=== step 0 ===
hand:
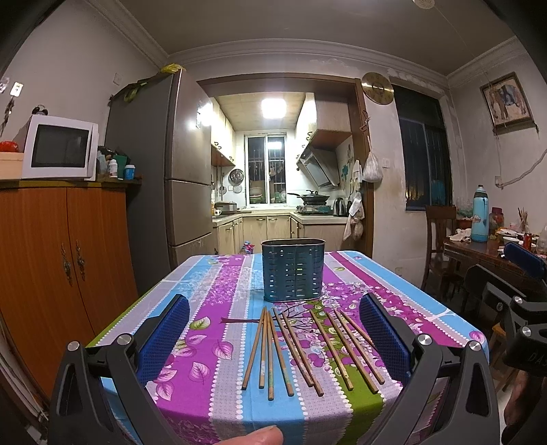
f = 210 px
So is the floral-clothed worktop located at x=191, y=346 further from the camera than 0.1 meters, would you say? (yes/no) yes
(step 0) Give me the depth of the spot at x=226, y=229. 2.25 meters
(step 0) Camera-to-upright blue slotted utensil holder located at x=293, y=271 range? 0.48 meters
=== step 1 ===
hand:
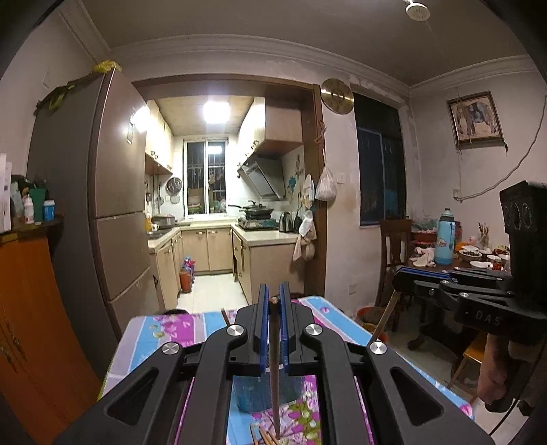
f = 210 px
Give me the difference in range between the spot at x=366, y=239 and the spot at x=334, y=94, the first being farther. 0.32 meters
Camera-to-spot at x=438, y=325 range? 1.23 meters
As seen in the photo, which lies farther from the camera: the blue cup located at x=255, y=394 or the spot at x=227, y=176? the spot at x=227, y=176
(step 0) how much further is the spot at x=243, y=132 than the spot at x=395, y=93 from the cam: 2.08 meters
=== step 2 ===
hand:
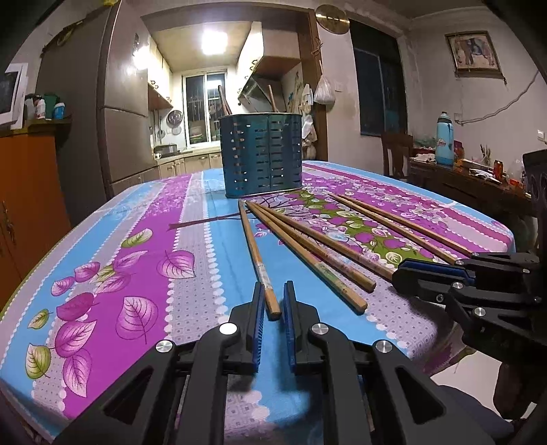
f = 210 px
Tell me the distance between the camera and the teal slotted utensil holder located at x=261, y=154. 0.33 meters
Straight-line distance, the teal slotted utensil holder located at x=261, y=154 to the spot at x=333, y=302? 0.28 meters
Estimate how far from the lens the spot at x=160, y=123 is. 2.80 meters
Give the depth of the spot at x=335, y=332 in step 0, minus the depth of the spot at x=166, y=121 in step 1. -2.02 meters
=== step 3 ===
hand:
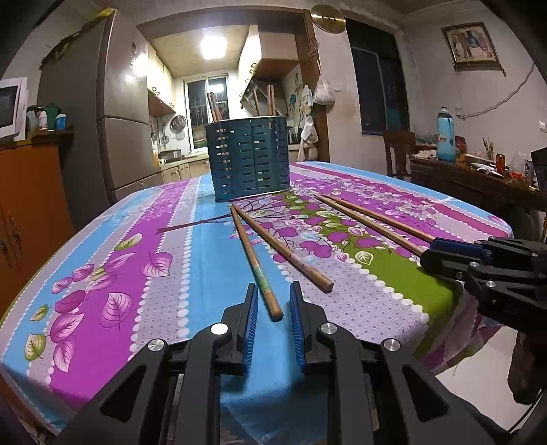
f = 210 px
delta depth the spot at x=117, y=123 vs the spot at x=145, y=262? 0.51 meters
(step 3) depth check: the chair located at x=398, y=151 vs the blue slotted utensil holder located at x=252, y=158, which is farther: the chair
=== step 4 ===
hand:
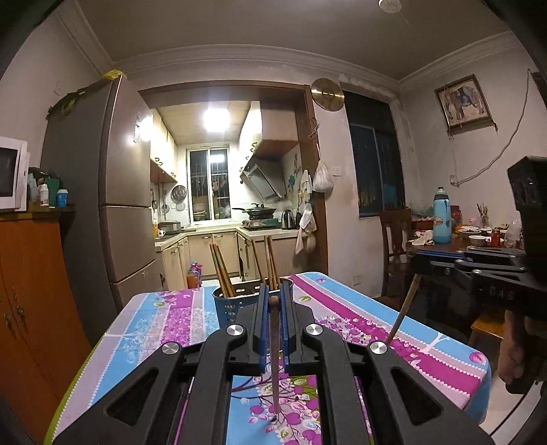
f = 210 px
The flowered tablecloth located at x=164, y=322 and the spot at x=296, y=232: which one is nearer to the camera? the flowered tablecloth located at x=164, y=322
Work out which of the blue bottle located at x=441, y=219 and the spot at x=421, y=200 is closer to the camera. the blue bottle located at x=441, y=219
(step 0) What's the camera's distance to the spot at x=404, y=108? 1.58 meters
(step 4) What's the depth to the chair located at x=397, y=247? 1.85 meters
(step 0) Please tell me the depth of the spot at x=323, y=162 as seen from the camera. 2.44 meters
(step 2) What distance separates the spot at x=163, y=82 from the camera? 2.03 meters
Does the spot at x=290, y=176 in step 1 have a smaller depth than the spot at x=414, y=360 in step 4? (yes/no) no
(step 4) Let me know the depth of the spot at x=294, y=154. 2.10 meters
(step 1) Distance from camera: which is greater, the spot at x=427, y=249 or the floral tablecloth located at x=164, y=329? the spot at x=427, y=249
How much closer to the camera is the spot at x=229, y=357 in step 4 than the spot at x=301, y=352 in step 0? 0.23 meters
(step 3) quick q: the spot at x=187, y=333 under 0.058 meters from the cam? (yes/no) no
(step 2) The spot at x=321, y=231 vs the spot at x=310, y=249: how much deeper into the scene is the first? 0.03 meters
